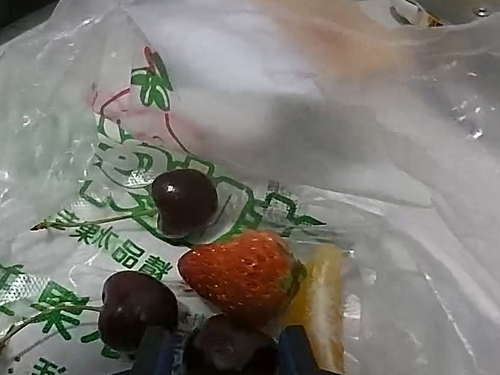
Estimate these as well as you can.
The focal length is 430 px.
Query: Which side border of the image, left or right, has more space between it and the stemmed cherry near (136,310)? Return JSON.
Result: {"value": "right"}
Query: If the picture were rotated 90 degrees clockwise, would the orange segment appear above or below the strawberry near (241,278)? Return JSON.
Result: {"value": "below"}
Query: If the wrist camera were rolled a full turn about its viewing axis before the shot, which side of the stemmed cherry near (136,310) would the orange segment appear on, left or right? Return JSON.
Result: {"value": "right"}
